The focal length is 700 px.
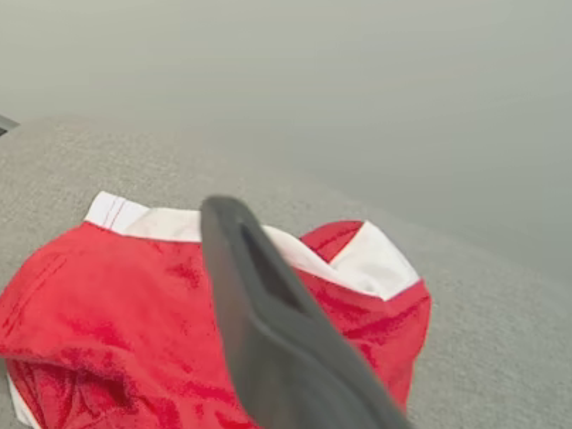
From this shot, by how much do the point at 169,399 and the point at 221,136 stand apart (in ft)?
1.923

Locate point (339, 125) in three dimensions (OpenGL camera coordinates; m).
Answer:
(0.055, 0.098, -0.799)

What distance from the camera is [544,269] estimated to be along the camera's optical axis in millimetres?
842

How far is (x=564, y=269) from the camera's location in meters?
0.839

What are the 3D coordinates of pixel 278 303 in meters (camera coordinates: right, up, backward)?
(-0.001, -0.011, -0.086)

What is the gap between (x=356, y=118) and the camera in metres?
0.790

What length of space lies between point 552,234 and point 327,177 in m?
0.231

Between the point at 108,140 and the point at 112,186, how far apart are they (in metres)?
0.065

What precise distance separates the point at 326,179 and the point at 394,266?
1.520 feet

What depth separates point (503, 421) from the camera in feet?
1.321

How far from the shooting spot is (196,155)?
0.520 metres

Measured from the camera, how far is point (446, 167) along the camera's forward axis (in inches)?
31.59

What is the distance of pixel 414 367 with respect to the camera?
16.13 inches

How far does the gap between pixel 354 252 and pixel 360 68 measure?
41.2 centimetres

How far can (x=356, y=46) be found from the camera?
741 mm

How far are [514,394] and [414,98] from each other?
40.5cm

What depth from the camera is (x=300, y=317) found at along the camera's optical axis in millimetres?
85

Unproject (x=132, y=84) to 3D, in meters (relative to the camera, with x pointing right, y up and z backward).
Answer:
(-0.182, 0.158, -0.825)
